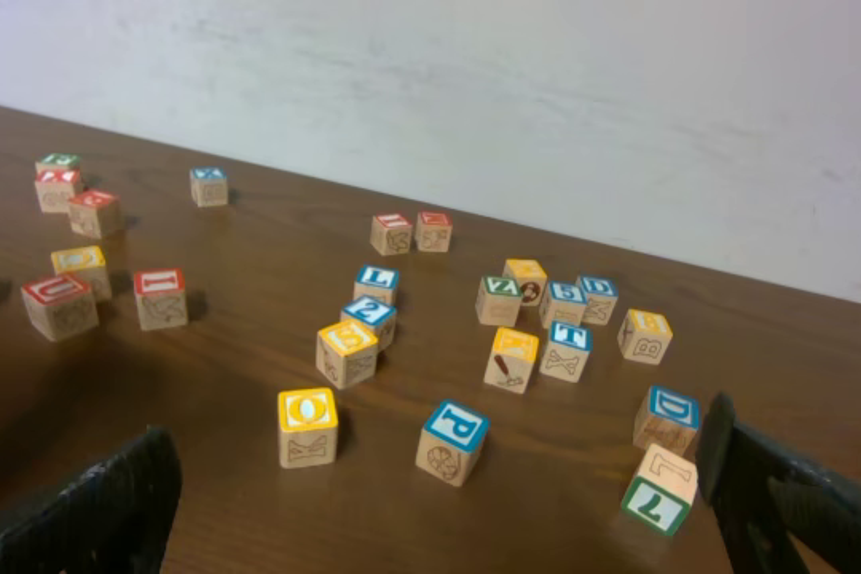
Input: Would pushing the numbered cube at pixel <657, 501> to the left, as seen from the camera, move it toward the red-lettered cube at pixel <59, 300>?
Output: Yes
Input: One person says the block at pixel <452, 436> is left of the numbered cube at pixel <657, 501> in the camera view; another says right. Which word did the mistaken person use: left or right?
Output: Right
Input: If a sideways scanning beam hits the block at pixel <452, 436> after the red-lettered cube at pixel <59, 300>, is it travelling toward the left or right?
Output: Right
